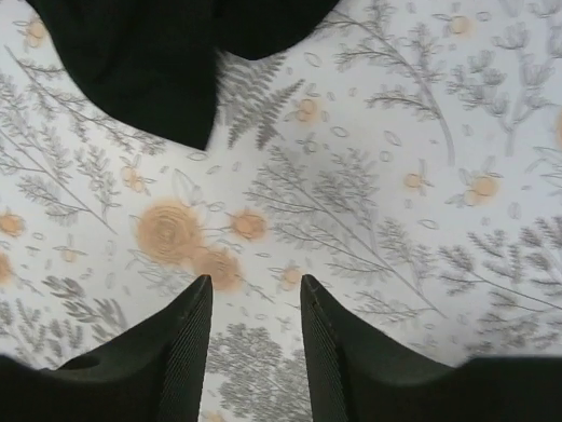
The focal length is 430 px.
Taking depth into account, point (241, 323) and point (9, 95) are 21.8 cm apart.
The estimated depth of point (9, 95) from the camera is 27.3 cm.
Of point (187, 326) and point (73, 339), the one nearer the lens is point (187, 326).
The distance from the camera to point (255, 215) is 27.6 cm.
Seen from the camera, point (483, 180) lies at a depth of 26.0 cm.
